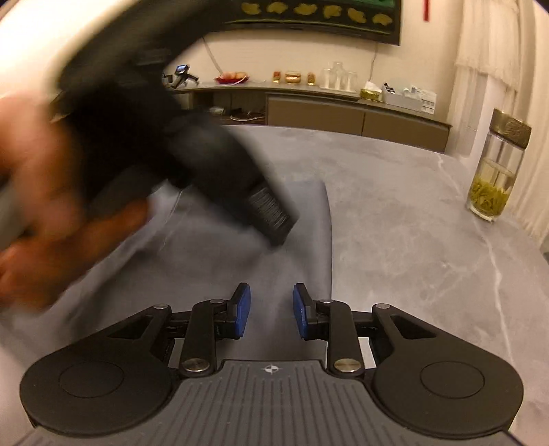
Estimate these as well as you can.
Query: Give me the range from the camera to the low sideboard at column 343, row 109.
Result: Approximately 1.34 m.
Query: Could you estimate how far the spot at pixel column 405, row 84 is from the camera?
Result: Approximately 1.45 m.
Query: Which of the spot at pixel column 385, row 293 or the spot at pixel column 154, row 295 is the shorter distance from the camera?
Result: The spot at pixel column 154, row 295.
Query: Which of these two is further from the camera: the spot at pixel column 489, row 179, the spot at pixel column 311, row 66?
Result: The spot at pixel column 311, row 66.
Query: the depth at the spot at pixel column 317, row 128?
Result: Approximately 1.43 m.
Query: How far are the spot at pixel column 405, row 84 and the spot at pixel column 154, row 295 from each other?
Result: Approximately 1.99 m.
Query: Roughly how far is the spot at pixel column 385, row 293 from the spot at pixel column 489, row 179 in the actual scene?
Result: Approximately 0.26 m.
